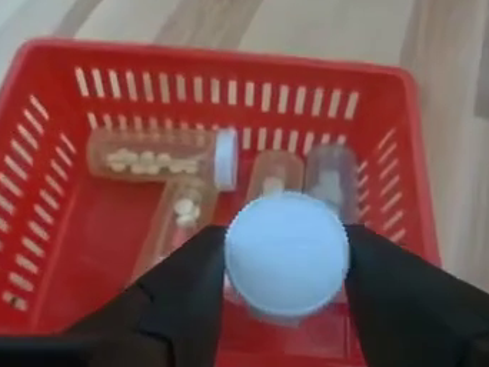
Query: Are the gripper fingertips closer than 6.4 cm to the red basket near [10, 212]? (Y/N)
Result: N.
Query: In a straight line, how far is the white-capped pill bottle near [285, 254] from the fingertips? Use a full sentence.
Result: The gap from the gripper tips to the white-capped pill bottle near [285, 254] is around 1.4 cm.
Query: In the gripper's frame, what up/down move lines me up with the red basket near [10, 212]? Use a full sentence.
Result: The up/down move of the end effector in its own frame that lines it up with the red basket near [10, 212] is 2.2 cm down.
